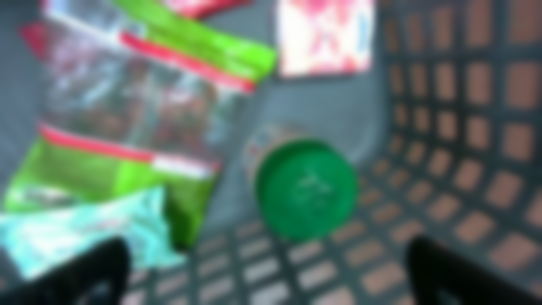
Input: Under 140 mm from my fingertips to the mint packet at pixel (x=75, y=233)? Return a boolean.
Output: False
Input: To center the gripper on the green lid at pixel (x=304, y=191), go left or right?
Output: Right.
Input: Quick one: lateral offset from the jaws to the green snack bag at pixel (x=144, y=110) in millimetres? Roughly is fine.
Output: Best guess: 82 mm left.
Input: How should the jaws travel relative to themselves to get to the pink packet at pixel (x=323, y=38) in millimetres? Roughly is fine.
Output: That's 40 mm right, 59 mm up and 154 mm forward.
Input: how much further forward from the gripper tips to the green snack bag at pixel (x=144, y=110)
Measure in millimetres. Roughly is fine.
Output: 101 mm ahead.
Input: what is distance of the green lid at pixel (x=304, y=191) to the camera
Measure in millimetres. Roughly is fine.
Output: 173 mm or so.
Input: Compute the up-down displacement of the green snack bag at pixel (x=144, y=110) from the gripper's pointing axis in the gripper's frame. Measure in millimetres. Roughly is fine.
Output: Target offset 19 mm up.
